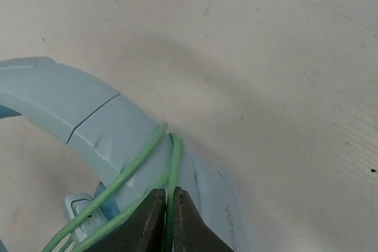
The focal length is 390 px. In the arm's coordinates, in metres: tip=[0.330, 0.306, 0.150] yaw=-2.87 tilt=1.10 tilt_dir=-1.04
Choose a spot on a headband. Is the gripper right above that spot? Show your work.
Headband: pixel (67, 112)
Where the gripper would land: (262, 207)
Gap right in the image ≈ -0.039 m
Gap up in the image ≈ 0.036 m
Image right, in the arm's axes = (cos(yaw), sin(yaw)) = (cos(-2.87), sin(-2.87)) = (-0.963, -0.268)
Image up, in the arm's axes = (-sin(yaw), cos(yaw)) = (0.268, -0.963)
Move = gap right · image right + gap up · image up = -0.039 · (-0.963, -0.268) + 0.036 · (0.268, -0.963) = (0.047, -0.024) m
Goal = tip + move = (0.330, 0.306) + (0.047, -0.024) = (0.377, 0.282) m
Length of the move = √(0.047² + (-0.024)²) = 0.053 m
Lined up (within 0.02 m)? 0.053 ≥ 0.02, so no
